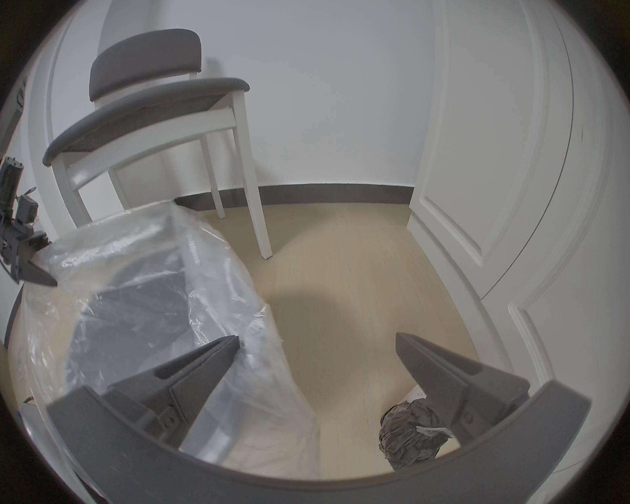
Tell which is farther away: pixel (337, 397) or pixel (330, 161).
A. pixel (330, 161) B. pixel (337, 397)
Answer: A.
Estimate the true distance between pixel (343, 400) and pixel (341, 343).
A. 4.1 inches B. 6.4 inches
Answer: A.
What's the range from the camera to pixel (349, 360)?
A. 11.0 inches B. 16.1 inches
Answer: A.
